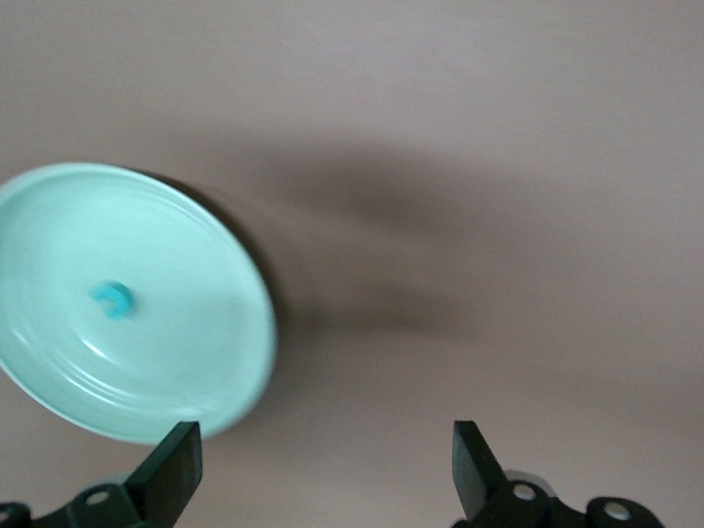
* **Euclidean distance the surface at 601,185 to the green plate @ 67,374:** 0.373 m
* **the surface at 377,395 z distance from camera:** 0.306 m
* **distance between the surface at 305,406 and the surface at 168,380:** 0.100 m
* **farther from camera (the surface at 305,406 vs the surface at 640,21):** the surface at 305,406
